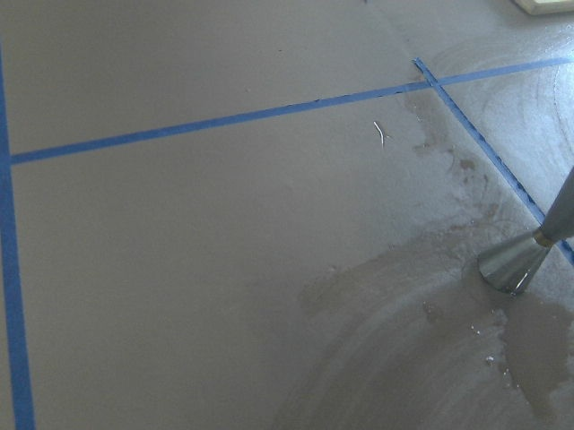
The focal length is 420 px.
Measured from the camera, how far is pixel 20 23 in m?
0.397

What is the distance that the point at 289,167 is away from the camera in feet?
1.147

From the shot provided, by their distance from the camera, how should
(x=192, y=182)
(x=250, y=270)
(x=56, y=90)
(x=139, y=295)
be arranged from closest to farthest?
1. (x=139, y=295)
2. (x=250, y=270)
3. (x=192, y=182)
4. (x=56, y=90)

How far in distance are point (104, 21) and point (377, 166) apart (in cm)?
30.5

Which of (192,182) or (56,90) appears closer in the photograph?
(192,182)

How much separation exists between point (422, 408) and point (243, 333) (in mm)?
122

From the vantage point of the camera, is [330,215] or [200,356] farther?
[330,215]

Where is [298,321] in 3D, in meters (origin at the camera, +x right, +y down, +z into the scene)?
(0.007, 0.070, 0.281)

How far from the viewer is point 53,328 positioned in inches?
10.11

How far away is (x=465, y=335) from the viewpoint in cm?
29.1

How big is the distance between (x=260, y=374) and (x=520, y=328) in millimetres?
190

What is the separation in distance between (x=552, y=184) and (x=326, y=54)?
25.3 centimetres

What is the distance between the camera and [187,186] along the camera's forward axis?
325 millimetres

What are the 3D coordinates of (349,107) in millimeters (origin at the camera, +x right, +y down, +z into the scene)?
(59, -106, 399)

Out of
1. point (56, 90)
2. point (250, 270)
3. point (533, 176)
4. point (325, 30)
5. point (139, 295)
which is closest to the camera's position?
point (139, 295)

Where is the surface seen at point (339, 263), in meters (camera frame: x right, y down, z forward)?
(0.038, 0.034, 0.308)

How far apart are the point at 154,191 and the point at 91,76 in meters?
0.140

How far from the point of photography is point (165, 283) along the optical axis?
0.282m

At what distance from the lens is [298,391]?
257mm

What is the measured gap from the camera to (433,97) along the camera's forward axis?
424 mm

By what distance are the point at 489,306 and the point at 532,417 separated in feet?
0.245

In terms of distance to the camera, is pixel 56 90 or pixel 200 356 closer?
pixel 200 356

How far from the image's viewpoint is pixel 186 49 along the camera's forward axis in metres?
0.410
